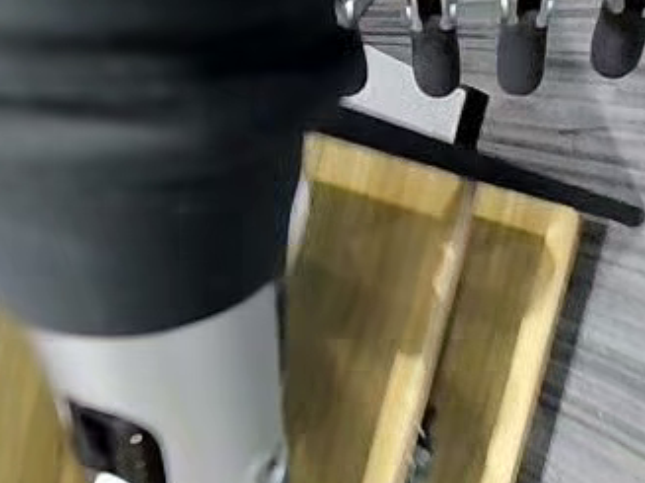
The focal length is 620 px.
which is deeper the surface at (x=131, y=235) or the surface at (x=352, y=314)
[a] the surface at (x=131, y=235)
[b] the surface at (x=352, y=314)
b
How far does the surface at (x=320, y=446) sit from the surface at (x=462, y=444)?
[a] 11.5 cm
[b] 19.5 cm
b
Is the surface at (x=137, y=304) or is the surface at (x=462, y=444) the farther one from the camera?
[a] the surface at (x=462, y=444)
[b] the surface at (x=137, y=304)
a
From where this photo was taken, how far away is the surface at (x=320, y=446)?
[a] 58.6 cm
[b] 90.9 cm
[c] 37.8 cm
a
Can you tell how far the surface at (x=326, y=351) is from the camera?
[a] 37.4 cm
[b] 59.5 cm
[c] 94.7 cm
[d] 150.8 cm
b
